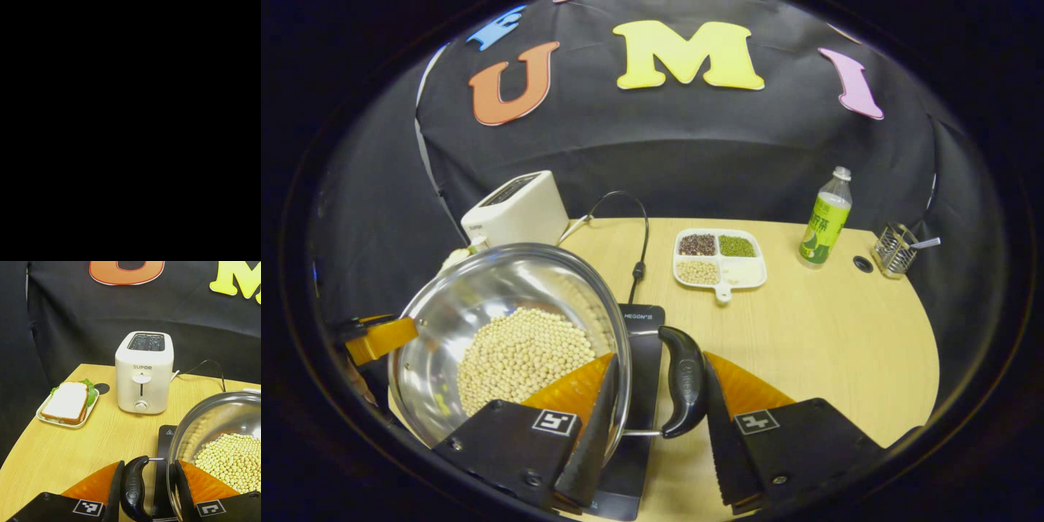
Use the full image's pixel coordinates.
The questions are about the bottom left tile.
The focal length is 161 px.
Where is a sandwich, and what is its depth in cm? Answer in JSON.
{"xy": [67, 404], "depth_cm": 31.6}
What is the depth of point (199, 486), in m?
0.086
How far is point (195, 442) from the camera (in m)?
0.191
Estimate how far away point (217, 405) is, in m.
0.200
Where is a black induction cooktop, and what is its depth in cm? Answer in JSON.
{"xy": [163, 442], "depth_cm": 26.9}
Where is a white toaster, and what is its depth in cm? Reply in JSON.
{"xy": [143, 372], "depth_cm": 29.3}
